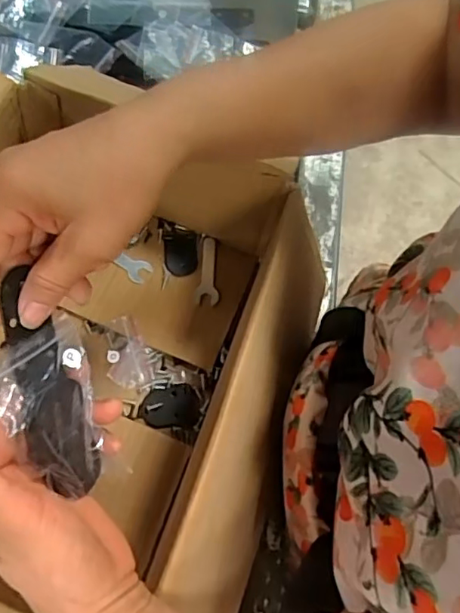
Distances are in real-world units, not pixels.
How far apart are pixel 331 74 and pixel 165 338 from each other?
26.2 cm

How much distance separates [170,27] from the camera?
0.606 meters

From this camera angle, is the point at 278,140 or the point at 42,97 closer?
the point at 278,140

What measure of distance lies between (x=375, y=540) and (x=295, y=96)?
0.207 m

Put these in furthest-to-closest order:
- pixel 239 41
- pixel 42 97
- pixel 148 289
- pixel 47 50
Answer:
pixel 239 41 → pixel 47 50 → pixel 148 289 → pixel 42 97

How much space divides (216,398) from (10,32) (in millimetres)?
447

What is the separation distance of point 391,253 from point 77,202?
1493 mm

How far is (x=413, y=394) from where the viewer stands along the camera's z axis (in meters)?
0.242

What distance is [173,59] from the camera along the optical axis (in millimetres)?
583

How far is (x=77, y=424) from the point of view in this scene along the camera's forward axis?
30.0 cm

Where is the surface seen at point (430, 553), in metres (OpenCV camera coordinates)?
(0.071, 0.088, 0.215)

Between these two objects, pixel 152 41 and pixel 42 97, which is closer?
pixel 42 97

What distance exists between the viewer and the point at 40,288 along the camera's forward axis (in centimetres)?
26.3

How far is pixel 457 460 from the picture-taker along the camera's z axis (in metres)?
0.220

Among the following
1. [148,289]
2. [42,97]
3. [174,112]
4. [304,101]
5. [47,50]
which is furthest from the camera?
[47,50]

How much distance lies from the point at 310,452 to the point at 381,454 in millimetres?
88

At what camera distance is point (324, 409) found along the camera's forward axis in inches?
13.77

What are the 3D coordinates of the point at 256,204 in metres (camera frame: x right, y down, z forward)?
(0.021, -0.083, 0.445)

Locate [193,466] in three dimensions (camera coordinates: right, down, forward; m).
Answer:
(-0.029, 0.120, 0.433)

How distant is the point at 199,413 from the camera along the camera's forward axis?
455 millimetres

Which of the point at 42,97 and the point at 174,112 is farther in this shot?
the point at 42,97

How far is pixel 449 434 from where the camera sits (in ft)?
0.743

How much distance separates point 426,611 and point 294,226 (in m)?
0.252
